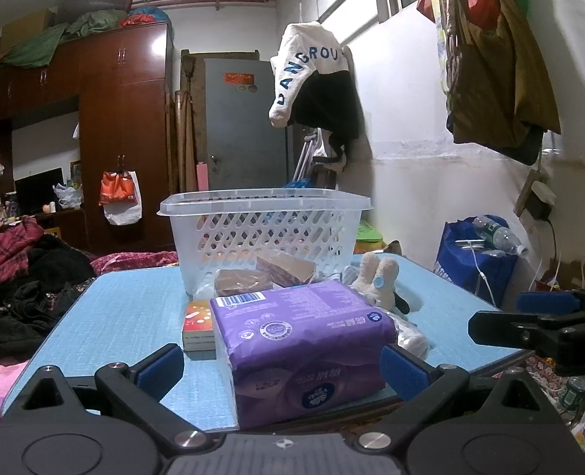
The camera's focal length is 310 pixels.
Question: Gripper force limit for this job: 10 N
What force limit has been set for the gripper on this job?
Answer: The gripper force limit is set to 10 N.

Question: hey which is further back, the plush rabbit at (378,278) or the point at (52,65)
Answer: point at (52,65)

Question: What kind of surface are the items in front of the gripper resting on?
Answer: A light blue tabletop

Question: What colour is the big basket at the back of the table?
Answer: White

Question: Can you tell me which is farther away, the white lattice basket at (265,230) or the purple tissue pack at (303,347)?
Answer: white lattice basket

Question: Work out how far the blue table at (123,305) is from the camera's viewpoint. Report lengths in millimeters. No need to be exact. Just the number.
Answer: 365

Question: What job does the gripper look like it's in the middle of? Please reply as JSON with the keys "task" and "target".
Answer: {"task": "reaching for or gripping a package on the table", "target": "purple pack"}

